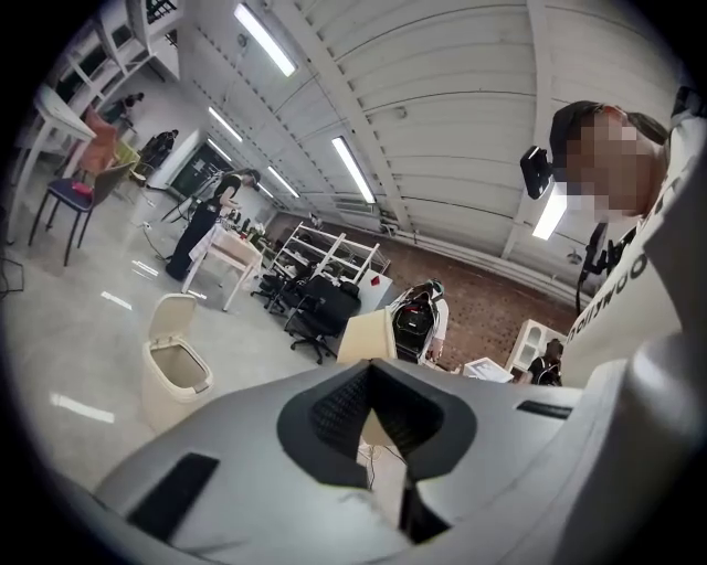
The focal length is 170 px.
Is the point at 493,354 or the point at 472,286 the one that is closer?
the point at 493,354

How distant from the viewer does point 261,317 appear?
2.063m

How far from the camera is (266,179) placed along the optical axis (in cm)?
425.1

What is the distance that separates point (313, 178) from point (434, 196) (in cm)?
288.6

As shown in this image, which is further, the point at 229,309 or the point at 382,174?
the point at 382,174

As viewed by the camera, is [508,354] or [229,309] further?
[508,354]

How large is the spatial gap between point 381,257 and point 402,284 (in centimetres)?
62.9

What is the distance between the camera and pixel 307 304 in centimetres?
238.0

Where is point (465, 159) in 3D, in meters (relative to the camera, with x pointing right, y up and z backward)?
(1.202, 1.362, -1.523)

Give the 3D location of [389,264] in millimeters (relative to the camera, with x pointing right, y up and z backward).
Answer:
(559, 249, -3349)

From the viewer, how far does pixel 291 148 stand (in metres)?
2.909

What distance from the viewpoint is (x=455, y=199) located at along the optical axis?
2.127m

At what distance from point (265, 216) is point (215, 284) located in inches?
135.95

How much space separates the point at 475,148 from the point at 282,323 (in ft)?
10.983

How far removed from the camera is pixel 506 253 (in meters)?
2.146

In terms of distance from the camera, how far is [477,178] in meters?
1.633

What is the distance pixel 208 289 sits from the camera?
161.7 centimetres

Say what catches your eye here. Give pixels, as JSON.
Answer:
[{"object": "bin", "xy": [172, 373]}]
